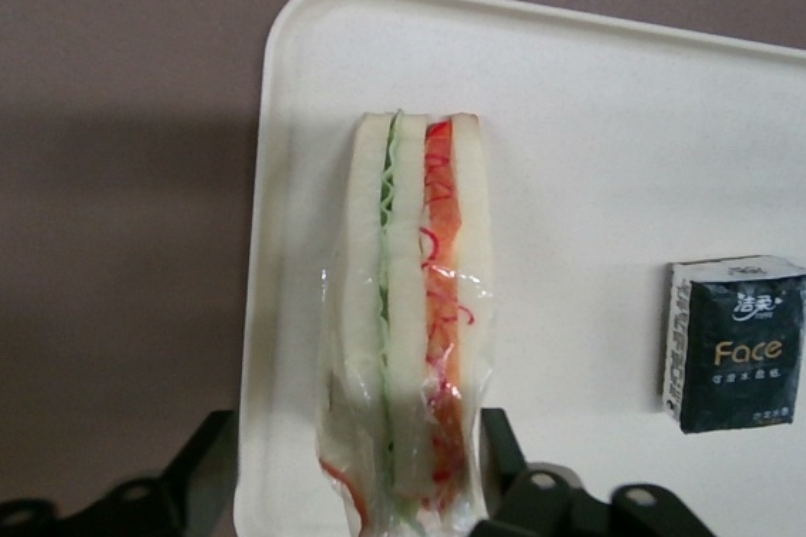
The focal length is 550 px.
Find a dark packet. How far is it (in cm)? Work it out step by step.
Position in the image: (732, 345)
Edges: (729, 429), (741, 259)
Size in the image = sqrt((741 - 729)^2 + (429 - 259)^2) = 170 px
Actual size: about 7.6 cm
Depth = focal length * actual size / size in the image = 550 * 7.6 / 170 = 24.6 cm
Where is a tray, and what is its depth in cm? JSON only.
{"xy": [587, 116], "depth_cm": 23.5}
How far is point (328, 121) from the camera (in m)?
0.23
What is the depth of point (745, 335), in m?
0.24
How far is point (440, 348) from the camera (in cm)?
17.0
